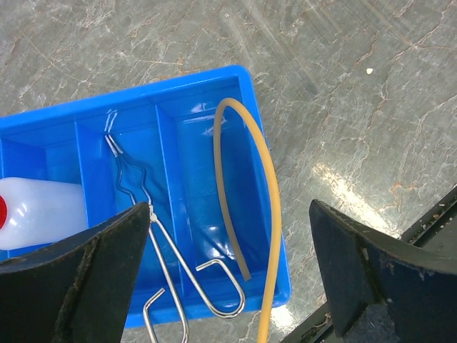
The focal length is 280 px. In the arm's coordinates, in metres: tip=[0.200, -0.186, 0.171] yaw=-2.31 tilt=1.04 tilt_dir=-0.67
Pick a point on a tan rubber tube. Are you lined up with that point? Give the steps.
Tan rubber tube: pixel (227, 103)
Spot straight below the gripper: (247, 212)
Offset right in the image ≈ -0.013 m
Offset up in the image ≈ 0.094 m
Image right, in the arm's axes = (cos(yaw), sin(yaw)) = (cos(-2.31), sin(-2.31)) = (-0.674, -0.739)
Image up, in the arm's axes = (-sin(yaw), cos(yaw)) = (0.739, -0.674)
Move = offset right × image right + offset up × image up = -0.013 × (-0.674, -0.739) + 0.094 × (0.739, -0.674) = (0.078, -0.054) m
Goal = tip + move = (0.200, -0.186) + (0.078, -0.054) = (0.278, -0.240) m
Distance to move = √(0.078² + (-0.054)²) = 0.095 m
Lined up (within 0.02 m)? 0.095 ≥ 0.02, so no
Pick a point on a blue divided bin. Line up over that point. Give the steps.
Blue divided bin: pixel (162, 125)
Spot straight below the gripper: (247, 212)
Offset right in the image ≈ -0.078 m
Offset up in the image ≈ 0.083 m
Image right, in the arm's axes = (cos(yaw), sin(yaw)) = (cos(-2.31), sin(-2.31)) = (-0.674, -0.739)
Image up, in the arm's axes = (-sin(yaw), cos(yaw)) = (0.739, -0.674)
Move = offset right × image right + offset up × image up = -0.078 × (-0.674, -0.739) + 0.083 × (0.739, -0.674) = (0.114, 0.002) m
Goal = tip + move = (0.200, -0.186) + (0.114, 0.002) = (0.314, -0.184) m
Distance to move = √(0.114² + 0.002²) = 0.114 m
Lined up already (within 0.02 m)? 0.114 ≥ 0.02, so no
